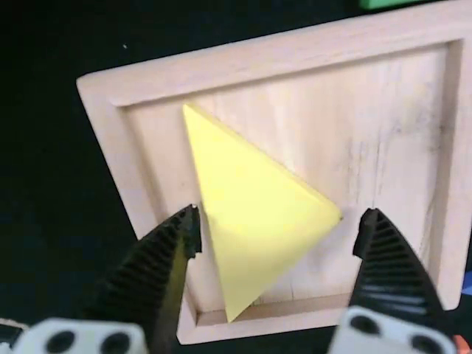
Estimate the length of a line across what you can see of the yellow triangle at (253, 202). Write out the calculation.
True size ~ 4.7 cm
Edge pixels: (204, 214), (315, 189)
Apparent size = sqrt((315 - 204)**2 + (214 - 189)**2) = 114 px
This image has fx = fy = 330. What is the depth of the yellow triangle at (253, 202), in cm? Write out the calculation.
Depth = focal length * true size / apparent size = 330 * 4.7 / 114 = 13.6 cm
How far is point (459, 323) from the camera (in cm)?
17.5
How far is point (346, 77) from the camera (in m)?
0.12
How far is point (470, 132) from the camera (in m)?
0.12
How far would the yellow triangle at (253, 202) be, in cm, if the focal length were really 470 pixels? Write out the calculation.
Depth = focal length * true size / apparent size = 470 * 4.7 / 114 = 19.4 cm
